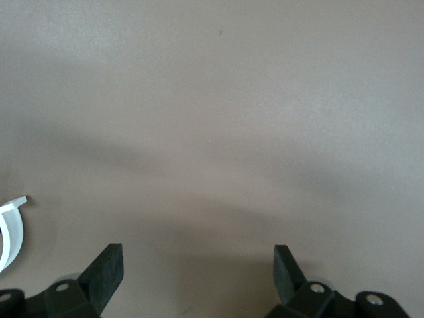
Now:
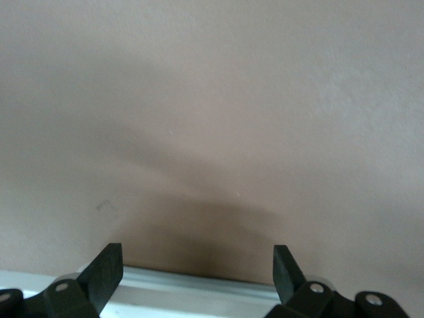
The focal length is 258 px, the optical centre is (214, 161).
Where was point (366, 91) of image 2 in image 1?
[369, 212]
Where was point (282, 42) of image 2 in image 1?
[314, 191]
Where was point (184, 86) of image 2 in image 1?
[249, 225]
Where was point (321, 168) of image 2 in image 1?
[344, 261]
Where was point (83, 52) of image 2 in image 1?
[174, 212]
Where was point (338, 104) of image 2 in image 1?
[352, 222]
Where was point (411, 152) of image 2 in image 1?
[399, 243]
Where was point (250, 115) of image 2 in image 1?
[295, 237]
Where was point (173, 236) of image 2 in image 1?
out of view
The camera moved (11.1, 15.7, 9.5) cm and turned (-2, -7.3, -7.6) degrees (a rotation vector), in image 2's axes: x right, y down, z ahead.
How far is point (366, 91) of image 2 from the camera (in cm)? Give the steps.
In image 1: (369, 212)
Lens distortion: small
Corrected for the turn = (369, 212) rotated by (2, 7.3, 7.6) degrees = (408, 231)
Disparity in y = 231 - 91 = 140 px
Pixels from centre = 231 - 161 = 70 px
Depth = (focal length × move down - pixels from centre × move ahead) / disparity = (258 × 15.7 - 70 × 9.5) / 140 = (4050.6 - 665) / 140 = 3385.6 / 140 = 24.2 cm
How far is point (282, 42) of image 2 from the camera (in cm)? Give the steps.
In image 1: (314, 191)
Lens distortion: small
Corrected for the turn = (314, 191) rotated by (2, 7.3, 7.6) degrees = (349, 199)
Disparity in y = 199 - 42 = 157 px
Pixels from centre = 199 - 161 = 38 px
Depth = (focal length × move down - pixels from centre × move ahead) / disparity = (258 × 15.7 - 38 × 9.5) / 157 = (4050.6 - 361) / 157 = 3689.6 / 157 = 23.5 cm
